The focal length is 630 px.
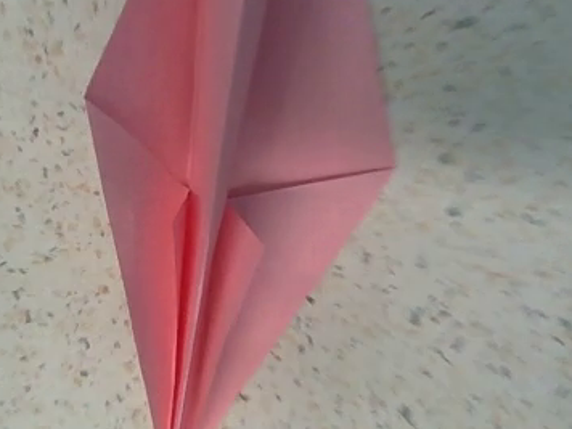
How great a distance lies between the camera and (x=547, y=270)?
0.210 metres

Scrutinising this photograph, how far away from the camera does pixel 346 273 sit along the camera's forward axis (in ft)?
0.688

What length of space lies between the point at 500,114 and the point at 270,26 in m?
0.080

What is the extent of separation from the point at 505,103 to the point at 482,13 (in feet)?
0.099

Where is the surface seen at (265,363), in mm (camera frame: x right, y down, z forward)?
(-7, 50, 209)

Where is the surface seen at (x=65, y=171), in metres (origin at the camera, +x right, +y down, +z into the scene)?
(-0.076, -0.015, 0.211)

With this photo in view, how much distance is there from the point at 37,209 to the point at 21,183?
11mm

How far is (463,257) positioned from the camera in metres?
0.210

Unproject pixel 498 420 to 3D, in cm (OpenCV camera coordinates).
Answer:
(7.0, 6.8, 20.8)

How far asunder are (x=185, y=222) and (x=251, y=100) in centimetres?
4.7

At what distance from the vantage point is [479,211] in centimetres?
21.0

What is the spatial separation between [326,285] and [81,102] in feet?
0.340

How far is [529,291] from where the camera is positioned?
8.24 inches

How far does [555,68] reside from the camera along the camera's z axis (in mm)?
212

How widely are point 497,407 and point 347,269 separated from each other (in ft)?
0.218

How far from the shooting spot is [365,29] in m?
0.212

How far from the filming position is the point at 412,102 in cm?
21.2

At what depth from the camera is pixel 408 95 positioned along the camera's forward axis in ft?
0.695
